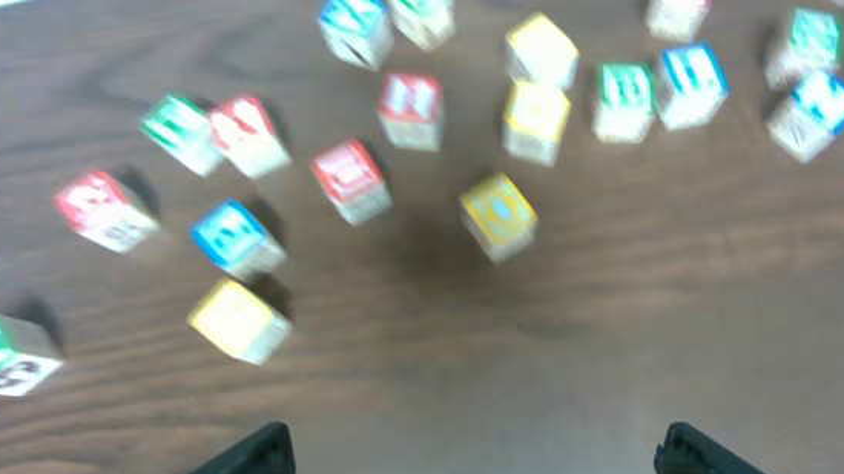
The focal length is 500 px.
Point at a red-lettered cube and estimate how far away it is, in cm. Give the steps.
Location: (102, 207)
Endpoints: (78, 234), (129, 192)
Apparent size = √((129 - 78)² + (234 - 192)²) = 66 px
Actual size ≈ 3.5 cm
Depth = focal length × actual size / apparent size = 500 × 3.5 / 66 = 26.5 cm
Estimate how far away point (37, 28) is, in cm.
35.8
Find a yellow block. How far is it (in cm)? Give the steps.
Location: (493, 201)
Endpoints: (478, 225), (520, 195)
Apparent size = √((520 - 478)² + (225 - 195)²) = 52 px
Actual size ≈ 2.9 cm
Depth = focal length × actual size / apparent size = 500 × 2.9 / 52 = 27.9 cm
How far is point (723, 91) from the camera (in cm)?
29.1
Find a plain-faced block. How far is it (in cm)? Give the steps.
Location: (545, 54)
Endpoints: (508, 42), (577, 57)
Apparent size = √((577 - 508)² + (57 - 42)²) = 71 px
Actual size ≈ 4.3 cm
Depth = focal length × actual size / apparent size = 500 × 4.3 / 71 = 30.3 cm
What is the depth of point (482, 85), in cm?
33.2
